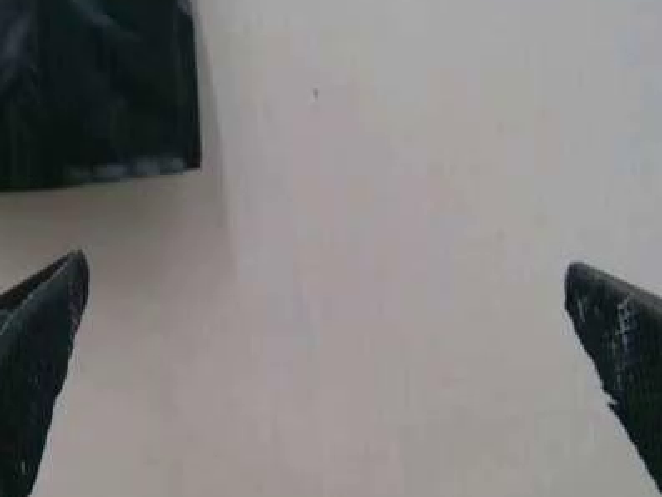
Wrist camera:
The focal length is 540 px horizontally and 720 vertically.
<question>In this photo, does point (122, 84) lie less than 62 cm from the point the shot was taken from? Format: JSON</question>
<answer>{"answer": true}</answer>
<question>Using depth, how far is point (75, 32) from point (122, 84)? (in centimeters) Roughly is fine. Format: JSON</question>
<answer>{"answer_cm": 4}</answer>
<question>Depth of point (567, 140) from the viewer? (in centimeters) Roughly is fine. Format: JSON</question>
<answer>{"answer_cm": 43}</answer>
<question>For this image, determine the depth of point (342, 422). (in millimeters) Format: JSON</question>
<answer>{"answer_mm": 482}</answer>
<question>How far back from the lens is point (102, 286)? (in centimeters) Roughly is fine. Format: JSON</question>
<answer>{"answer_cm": 45}</answer>
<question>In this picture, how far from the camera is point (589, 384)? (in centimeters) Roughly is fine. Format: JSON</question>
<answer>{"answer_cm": 48}</answer>
